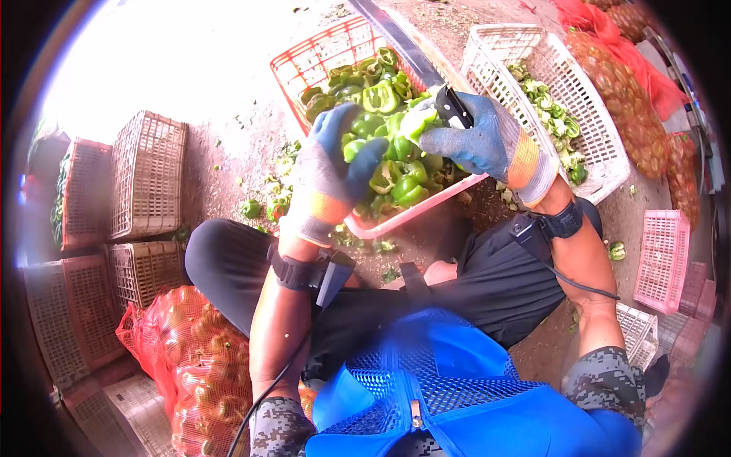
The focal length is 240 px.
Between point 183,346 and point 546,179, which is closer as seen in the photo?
point 546,179

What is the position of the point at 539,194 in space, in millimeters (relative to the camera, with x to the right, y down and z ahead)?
(165, -50, 188)

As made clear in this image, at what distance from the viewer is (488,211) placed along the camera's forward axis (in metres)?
0.66

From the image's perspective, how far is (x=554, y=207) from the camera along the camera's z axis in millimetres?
194

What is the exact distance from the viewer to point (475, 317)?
345 millimetres

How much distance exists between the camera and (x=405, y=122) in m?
0.21

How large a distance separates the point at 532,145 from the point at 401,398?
12.26 inches

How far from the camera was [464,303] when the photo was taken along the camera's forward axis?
33.5 centimetres

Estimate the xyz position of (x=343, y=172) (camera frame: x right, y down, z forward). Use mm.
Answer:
(-30, -72, 228)

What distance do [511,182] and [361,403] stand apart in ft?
1.04

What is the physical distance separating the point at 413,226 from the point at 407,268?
0.26 meters

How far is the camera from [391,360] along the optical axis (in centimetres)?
33.5

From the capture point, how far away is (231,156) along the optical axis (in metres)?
0.70

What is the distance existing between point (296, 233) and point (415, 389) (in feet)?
0.77

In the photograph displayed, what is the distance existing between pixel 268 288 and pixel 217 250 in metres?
0.10

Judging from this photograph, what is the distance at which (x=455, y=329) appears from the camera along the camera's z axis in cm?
35.3

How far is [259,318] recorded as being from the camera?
26.8 centimetres

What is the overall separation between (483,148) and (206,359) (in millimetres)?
776

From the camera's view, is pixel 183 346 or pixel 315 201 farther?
pixel 183 346

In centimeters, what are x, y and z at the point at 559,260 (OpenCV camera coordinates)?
(24.9, 2.2, 24.1)
